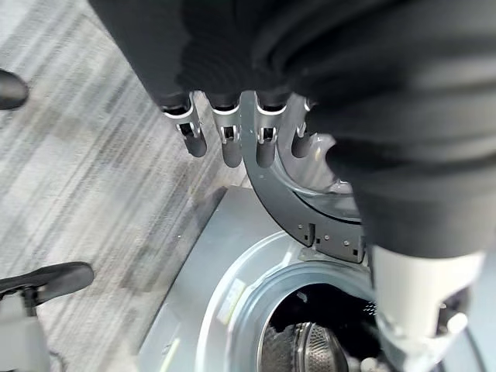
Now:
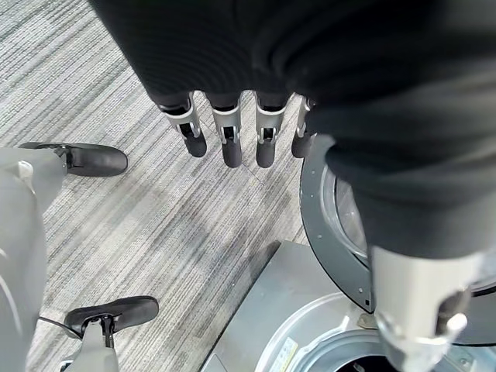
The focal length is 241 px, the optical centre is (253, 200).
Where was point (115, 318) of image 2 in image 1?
[40, 289]
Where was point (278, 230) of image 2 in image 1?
[224, 175]
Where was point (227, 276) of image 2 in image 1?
[171, 228]
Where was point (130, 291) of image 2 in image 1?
[52, 256]
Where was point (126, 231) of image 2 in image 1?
[30, 188]
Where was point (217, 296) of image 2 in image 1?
[162, 249]
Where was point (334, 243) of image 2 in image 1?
[275, 182]
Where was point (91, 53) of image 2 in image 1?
out of view
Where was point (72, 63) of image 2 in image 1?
out of view
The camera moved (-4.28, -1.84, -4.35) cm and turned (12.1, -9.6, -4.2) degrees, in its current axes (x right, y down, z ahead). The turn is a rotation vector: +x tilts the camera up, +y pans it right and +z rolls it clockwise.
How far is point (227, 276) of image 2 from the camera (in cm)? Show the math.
Same point in image 1: (171, 228)
Lens distortion: small
Without the rotation = (171, 228) rotated by (-12.1, 9.6, 4.2) degrees = (208, 275)
Shift in x = 208 - 227 = -19 px
Pixels from centre = 208 - 253 = -45 px
Depth = (focal length * move right - pixels from centre * move ahead) / shift = (241 * (-4.28) - (-45) * (-4.35)) / (-19) = (-1031.48 - 195.75) / (-19) = -1227.23 / (-19) = 64.6 cm
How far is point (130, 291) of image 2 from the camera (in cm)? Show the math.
Same point in image 1: (52, 256)
Lens distortion: small
Without the rotation = (52, 256) rotated by (-12.1, 9.6, 4.2) degrees = (98, 290)
Shift in x = 98 - 130 = -32 px
Pixels from centre = 98 - 253 = -155 px
Depth = (focal length * move right - pixels from centre * move ahead) / shift = (241 * (-4.28) - (-155) * (-4.35)) / (-32) = (-1031.48 - 674.25) / (-32) = -1705.73 / (-32) = 53.3 cm
